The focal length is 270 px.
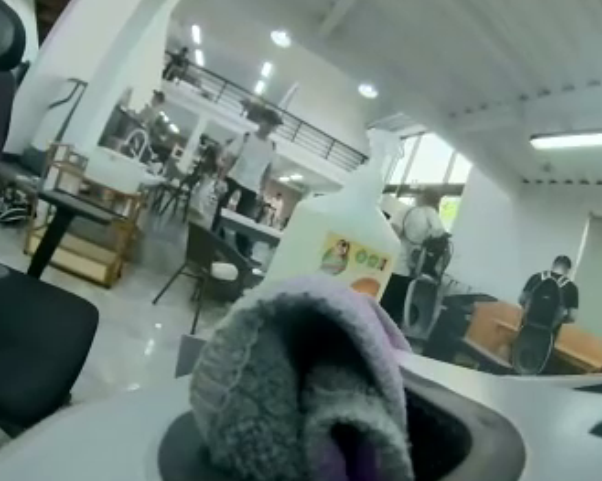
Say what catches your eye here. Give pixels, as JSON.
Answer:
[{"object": "cloth", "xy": [280, 384]}]

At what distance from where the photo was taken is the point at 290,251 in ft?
0.770

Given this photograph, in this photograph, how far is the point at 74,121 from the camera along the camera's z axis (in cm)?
189.8

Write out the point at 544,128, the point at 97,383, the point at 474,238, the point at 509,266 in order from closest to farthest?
the point at 97,383
the point at 544,128
the point at 509,266
the point at 474,238

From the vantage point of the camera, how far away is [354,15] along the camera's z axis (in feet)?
6.863

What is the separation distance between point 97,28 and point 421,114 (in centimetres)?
391.9

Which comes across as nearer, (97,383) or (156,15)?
(97,383)

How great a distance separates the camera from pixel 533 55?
151.6 cm

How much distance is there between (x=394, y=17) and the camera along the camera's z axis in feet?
6.265

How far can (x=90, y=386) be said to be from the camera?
0.983 meters

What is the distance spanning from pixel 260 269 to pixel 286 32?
7.762ft

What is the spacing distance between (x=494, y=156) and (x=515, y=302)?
7.327 ft

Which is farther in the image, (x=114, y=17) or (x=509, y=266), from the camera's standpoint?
(x=509, y=266)

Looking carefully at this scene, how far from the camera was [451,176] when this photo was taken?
4.654 m

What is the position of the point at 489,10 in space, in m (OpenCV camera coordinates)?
(1.371, -1.695, 1.365)

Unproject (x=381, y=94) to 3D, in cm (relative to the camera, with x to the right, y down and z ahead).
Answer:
(89.2, -164.8, 277.8)

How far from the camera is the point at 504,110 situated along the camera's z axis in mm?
2290

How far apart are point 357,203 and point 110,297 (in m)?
2.041
